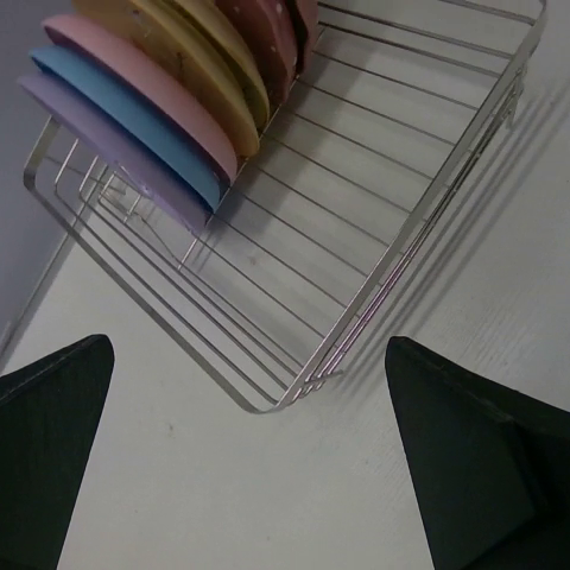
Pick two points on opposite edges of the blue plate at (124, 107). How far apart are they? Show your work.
Real size ~ 2.4 cm
Edge pixels: (125, 128), (147, 102)
Apparent size = sqrt((147 - 125)**2 + (128 - 102)**2) = 34 px
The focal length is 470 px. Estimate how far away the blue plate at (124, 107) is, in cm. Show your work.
Distance from the camera = focal length * real size / apparent size = 470 * 2.4 / 34 = 33.2 cm
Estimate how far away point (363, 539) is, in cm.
35.3
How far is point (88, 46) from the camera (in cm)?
31.3
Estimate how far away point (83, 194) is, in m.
0.596
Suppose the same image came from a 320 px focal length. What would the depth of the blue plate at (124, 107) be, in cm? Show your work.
Distance from the camera = focal length * real size / apparent size = 320 * 2.4 / 34 = 22.6 cm
